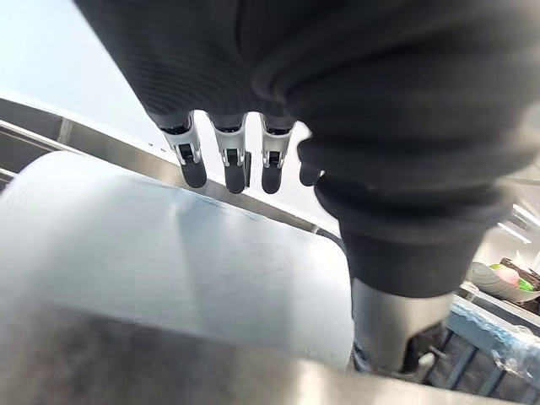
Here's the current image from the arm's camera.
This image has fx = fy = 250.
How far away does the cup at column 169, row 270 sit from the point where this was shot? Answer: 2.7 inches
depth of the spot at column 471, row 121 Answer: 1.8 inches
Depth check: which is nearer the camera, the spot at column 266, row 165 or the spot at column 277, row 244? Answer: The spot at column 277, row 244
Can you measure the cup at column 169, row 270 to the spot at column 28, row 177? Answer: 1.6 inches
how far away is the spot at column 214, row 79 from the camera in this shot Answer: 2.6 inches
Estimate how far from the lens the spot at column 213, row 93 is. Answer: 2.8 inches
